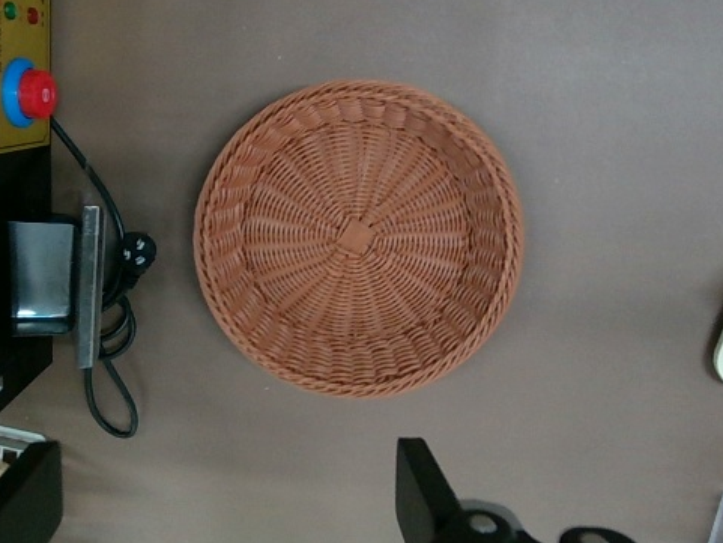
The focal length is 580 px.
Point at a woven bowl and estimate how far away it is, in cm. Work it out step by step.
Position in the image: (359, 215)
Endpoints: (194, 239), (522, 239)
Size in pixels = 522 - 194 = 328 px
True size ≈ 28.9 cm
Distance from the camera = focal length × true size / size in pixels = 580 × 28.9 / 328 = 51.1 cm
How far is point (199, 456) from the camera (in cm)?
63.2
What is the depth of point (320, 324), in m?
0.575
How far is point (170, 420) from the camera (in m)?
0.624
